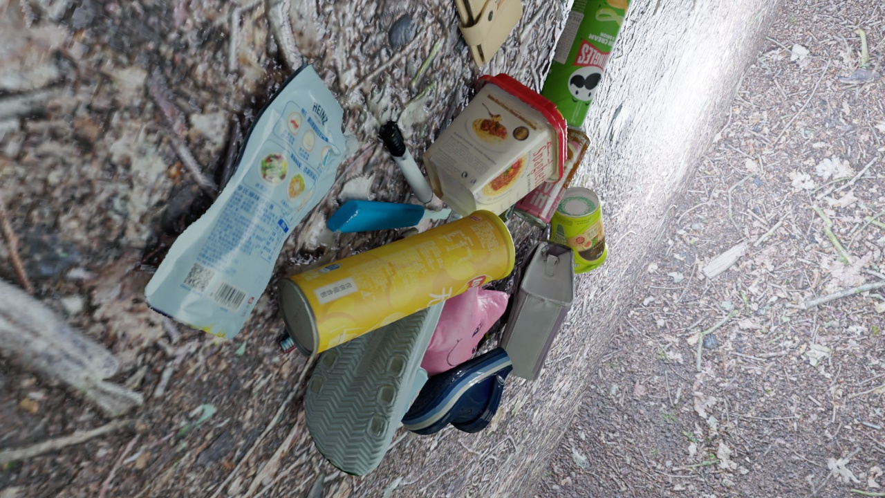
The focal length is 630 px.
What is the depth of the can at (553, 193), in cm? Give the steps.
Edges: (586, 134), (526, 221)
Physical size across the view ≈ 15.3 cm
Size in pixels = √((586 − 526)² + (221 − 134)²) = 106 px
Distance from the camera = focal length × physical size ÷ size in pixels = 630 × 15.3 ÷ 106 = 90.9 cm
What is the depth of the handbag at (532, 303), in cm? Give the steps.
Edges: (562, 245), (516, 376)
Physical size across the view ≈ 23.1 cm
Size in pixels = √((562 − 516)² + (376 − 245)²) = 139 px
Distance from the camera = focal length × physical size ÷ size in pixels = 630 × 23.1 ÷ 139 = 104.7 cm
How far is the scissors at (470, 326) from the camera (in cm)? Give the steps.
Edges: (493, 290), (430, 376)
Physical size across the view ≈ 16.7 cm
Size in pixels = √((493 − 430)² + (376 − 290)²) = 107 px
Distance from the camera = focal length × physical size ÷ size in pixels = 630 × 16.7 ÷ 107 = 98.3 cm
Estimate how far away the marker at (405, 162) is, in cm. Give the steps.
Edges: (384, 123), (427, 203)
Physical size across the view ≈ 8.7 cm
Size in pixels = √((427 − 384)² + (203 − 123)²) = 91 px
Distance from the camera = focal length × physical size ÷ size in pixels = 630 × 8.7 ÷ 91 = 60.2 cm
